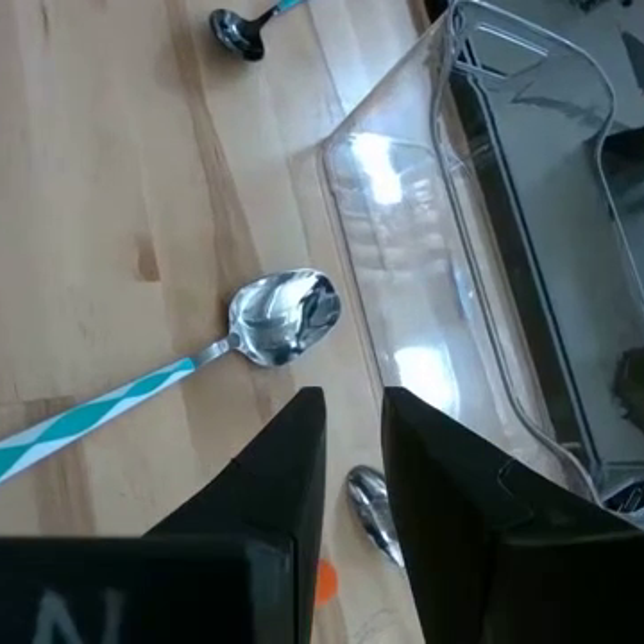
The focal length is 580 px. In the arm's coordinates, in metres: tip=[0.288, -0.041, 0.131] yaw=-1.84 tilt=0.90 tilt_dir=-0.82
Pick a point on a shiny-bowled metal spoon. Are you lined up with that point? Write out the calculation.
Shiny-bowled metal spoon: pixel (283, 306)
Going straight down, the gripper lands at: (127, 480)
Offset right in the picture ≈ 0.054 m
Offset up in the picture ≈ 0.077 m
Picture right, in the arm's axes = (cos(yaw), sin(yaw)) = (cos(-1.84), sin(-1.84)) = (-0.266, -0.964)
Picture up, in the arm's axes = (-sin(yaw), cos(yaw)) = (0.964, -0.266)
Move = offset right × picture right + offset up × picture up = 0.054 × (-0.266, -0.964) + 0.077 × (0.964, -0.266) = (0.060, -0.073) m
Target = tip + move = (0.288, -0.041) + (0.060, -0.073) = (0.348, -0.114) m
Distance to move = √(0.060² + (-0.073)²) = 0.094 m
Lined up (within 0.02 m)? 0.094 ≥ 0.02, so no
